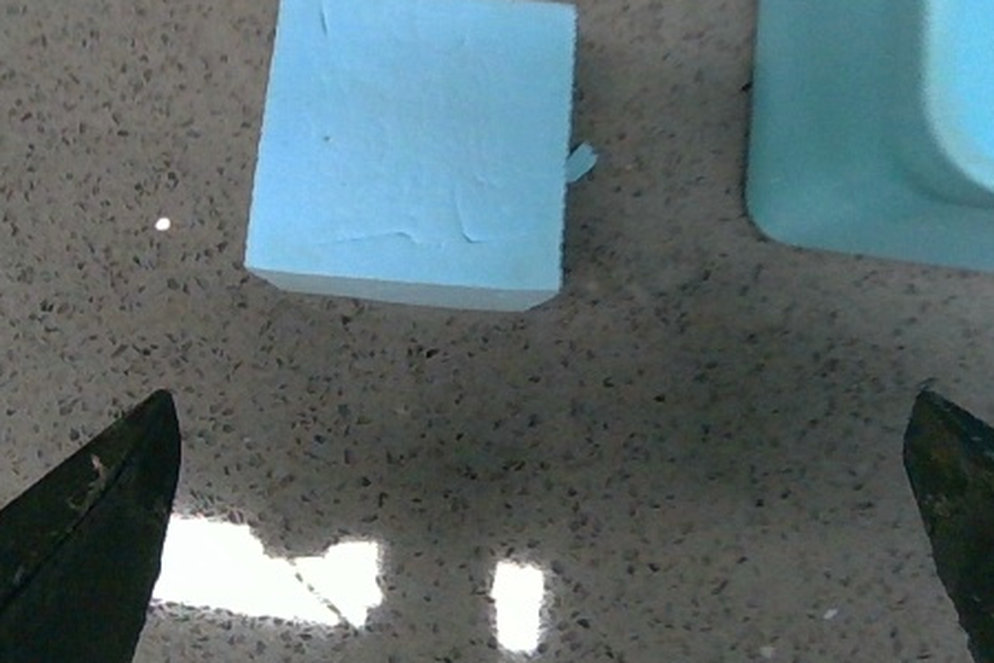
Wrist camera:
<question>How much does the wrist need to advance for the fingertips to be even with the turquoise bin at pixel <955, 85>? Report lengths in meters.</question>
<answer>roughly 0.043 meters</answer>
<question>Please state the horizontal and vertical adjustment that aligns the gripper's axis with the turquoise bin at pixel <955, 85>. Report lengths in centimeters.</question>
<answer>right by 6.4 centimeters, up by 2.3 centimeters</answer>
